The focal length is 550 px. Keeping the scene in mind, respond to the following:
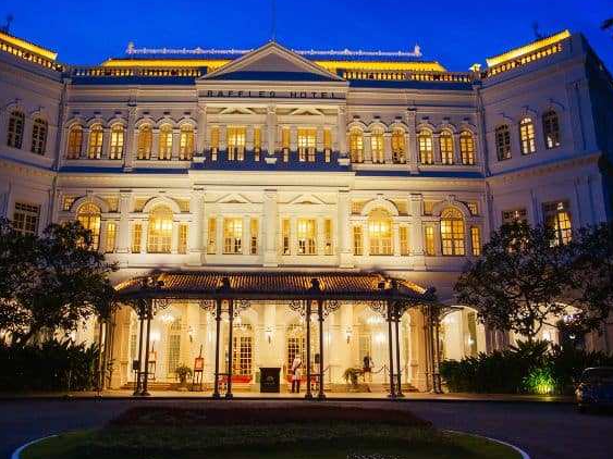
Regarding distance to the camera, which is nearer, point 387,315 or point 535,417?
point 535,417

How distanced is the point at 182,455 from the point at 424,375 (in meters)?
21.5

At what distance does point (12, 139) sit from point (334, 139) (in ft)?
57.8

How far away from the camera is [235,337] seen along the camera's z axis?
2849cm

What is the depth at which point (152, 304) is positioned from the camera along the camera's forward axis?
25798mm

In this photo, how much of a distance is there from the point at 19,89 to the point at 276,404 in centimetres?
2258

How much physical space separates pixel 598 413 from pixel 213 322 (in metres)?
17.5

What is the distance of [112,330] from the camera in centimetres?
2536

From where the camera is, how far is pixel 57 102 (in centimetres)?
3079

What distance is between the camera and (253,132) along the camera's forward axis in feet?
101

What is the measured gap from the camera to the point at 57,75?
3097 centimetres

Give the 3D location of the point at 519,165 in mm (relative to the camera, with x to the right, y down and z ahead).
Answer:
(11512, -3439, 30544)

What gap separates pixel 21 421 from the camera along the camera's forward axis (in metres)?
13.9

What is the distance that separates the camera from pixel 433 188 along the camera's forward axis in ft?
101

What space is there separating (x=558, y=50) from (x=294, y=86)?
14220 millimetres

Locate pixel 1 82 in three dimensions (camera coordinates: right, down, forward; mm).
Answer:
(-16465, -7973, 29020)

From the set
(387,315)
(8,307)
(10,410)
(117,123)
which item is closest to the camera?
(10,410)

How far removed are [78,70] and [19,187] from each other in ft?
27.3

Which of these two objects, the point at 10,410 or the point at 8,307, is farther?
the point at 8,307

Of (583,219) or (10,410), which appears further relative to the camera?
(583,219)

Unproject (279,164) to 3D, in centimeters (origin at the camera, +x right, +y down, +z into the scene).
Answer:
(-152, -356, 3028)

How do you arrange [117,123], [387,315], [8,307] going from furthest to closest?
[117,123], [387,315], [8,307]

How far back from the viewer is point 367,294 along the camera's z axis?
23.4m
